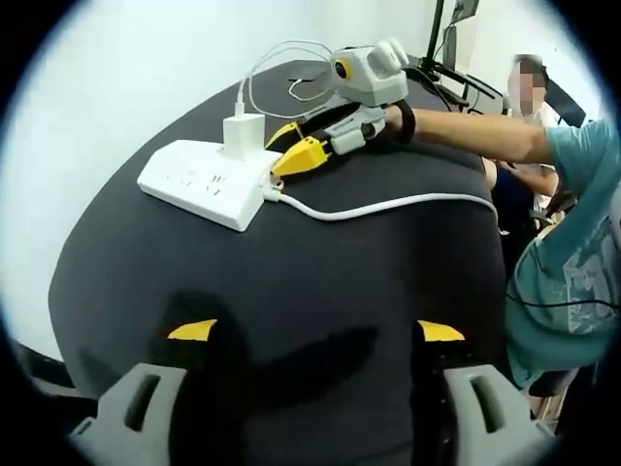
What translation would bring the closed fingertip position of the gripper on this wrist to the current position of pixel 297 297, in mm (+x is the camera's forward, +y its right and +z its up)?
(39, -11, -2)

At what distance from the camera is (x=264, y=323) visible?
0.150m

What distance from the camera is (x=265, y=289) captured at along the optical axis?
166mm

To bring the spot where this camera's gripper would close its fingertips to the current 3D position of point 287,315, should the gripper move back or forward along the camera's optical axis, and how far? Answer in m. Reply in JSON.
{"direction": "forward", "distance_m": 0.030}

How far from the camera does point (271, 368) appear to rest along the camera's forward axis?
0.130 m

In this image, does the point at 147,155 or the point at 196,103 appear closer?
the point at 147,155

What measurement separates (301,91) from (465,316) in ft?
1.732

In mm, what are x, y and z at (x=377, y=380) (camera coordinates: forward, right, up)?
(125, 50, -114)

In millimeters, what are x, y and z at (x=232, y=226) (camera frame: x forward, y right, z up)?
(190, -80, 7)

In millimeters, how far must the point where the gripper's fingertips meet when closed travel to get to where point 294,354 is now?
46

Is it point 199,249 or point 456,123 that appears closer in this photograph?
point 199,249

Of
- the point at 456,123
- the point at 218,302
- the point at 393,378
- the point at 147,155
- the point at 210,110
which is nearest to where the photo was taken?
the point at 393,378

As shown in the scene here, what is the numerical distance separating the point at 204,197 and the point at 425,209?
244 mm

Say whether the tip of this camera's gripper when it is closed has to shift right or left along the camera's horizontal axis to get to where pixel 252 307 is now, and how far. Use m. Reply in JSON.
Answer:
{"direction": "left", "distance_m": 0.048}

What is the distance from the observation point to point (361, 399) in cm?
11.7

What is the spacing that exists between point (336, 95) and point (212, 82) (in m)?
0.437

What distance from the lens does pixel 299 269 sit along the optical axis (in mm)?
177

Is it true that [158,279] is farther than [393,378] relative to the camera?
Yes

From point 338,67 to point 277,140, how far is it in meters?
0.117

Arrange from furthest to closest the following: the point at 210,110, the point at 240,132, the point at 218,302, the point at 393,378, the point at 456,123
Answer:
the point at 210,110 → the point at 456,123 → the point at 240,132 → the point at 218,302 → the point at 393,378

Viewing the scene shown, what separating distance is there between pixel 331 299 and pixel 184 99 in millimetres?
563

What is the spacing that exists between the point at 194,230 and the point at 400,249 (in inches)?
8.45

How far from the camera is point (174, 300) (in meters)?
0.154

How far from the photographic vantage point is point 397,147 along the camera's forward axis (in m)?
0.283

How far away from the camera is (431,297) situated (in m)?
0.161

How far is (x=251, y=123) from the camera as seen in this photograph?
0.184 meters

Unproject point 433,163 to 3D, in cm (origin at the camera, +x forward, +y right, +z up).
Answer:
(26.7, 18.4, 10.9)
